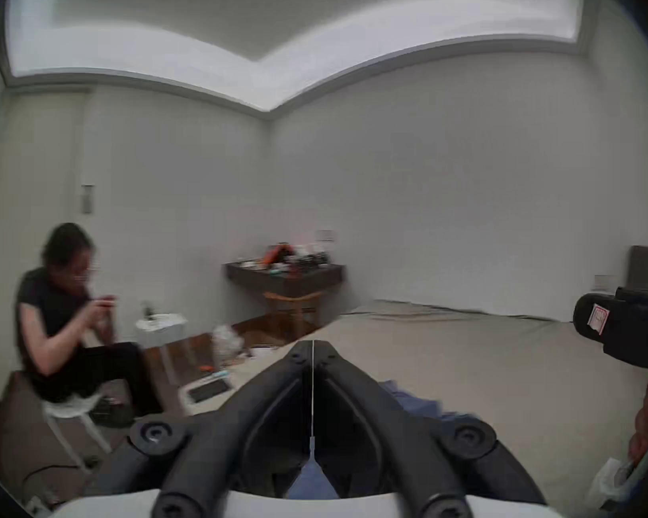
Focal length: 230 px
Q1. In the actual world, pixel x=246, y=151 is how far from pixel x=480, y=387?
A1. About 8.3 feet

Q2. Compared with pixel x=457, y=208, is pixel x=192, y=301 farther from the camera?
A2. Yes

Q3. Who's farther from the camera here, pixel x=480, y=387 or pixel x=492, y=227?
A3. Pixel x=492, y=227

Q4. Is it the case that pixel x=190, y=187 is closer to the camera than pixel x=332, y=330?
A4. No

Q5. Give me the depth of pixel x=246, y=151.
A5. About 6.7 feet

